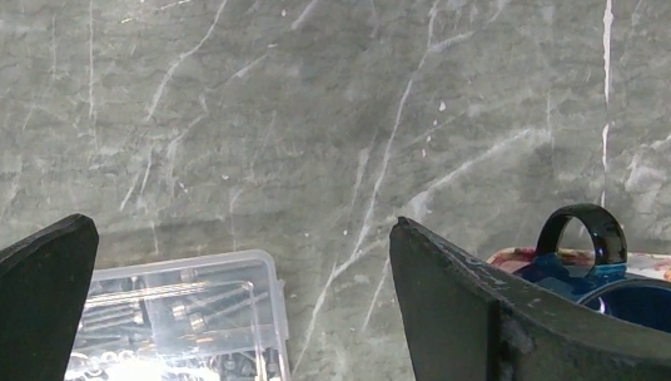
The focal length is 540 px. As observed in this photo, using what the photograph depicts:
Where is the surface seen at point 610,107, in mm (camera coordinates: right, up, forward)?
(166, 52, 351)

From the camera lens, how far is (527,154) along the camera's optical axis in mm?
345

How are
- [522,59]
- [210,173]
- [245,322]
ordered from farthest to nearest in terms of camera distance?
[522,59]
[210,173]
[245,322]

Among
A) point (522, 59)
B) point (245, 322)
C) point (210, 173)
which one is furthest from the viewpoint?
point (522, 59)

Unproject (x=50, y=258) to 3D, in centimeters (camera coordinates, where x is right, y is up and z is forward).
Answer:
(-6.2, -1.5, 11.1)

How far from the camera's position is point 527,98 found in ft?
1.127

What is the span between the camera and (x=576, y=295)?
0.265m

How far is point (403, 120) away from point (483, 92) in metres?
0.052

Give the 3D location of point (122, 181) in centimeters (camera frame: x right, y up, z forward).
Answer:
(-12.8, 0.6, 31.1)

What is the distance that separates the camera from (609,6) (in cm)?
34.9

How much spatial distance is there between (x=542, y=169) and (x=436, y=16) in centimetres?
11.3

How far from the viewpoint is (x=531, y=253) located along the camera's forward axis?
1.113 feet

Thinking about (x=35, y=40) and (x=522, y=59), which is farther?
(x=522, y=59)

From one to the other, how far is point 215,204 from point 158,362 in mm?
95

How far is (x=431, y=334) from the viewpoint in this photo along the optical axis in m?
0.120

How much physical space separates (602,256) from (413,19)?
16.6cm

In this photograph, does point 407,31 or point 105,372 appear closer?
point 105,372

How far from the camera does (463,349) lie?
0.102 m

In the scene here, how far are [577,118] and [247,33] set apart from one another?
0.681 feet

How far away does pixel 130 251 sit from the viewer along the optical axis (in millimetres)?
313

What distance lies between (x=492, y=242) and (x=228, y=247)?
0.522 feet

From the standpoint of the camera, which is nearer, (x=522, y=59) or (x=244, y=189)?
(x=244, y=189)

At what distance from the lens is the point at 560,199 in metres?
0.348
